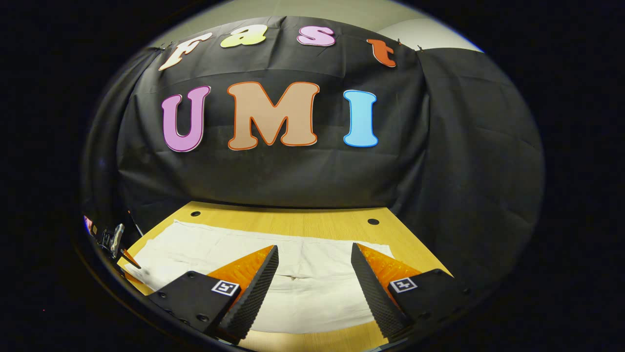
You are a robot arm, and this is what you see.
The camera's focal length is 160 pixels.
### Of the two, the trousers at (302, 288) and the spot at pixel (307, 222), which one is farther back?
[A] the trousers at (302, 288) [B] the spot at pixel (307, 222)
[B]

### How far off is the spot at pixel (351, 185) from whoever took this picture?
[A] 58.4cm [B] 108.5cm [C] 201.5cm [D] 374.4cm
[A]

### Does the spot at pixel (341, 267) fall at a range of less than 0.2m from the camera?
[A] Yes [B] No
[B]

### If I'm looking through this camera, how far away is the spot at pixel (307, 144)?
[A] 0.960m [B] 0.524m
[B]

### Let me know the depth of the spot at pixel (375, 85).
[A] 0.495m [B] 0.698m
[A]

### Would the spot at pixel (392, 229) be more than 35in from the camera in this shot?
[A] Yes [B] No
[B]

